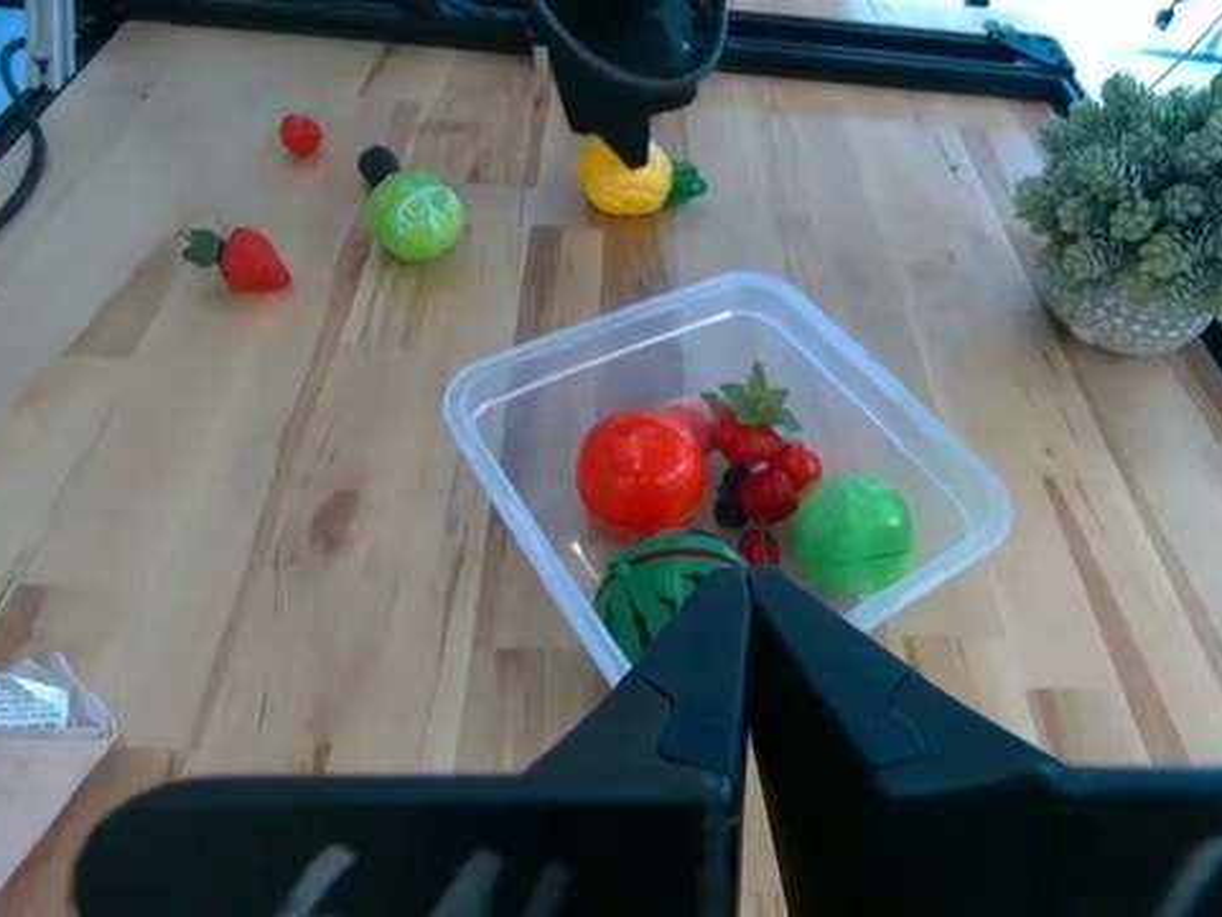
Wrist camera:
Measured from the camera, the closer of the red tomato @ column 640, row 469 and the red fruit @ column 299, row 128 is the red tomato.
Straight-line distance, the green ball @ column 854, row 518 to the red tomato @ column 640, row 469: 0.091 metres.
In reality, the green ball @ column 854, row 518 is 0.051 metres wide.
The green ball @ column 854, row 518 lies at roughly 0.342 metres from the camera.
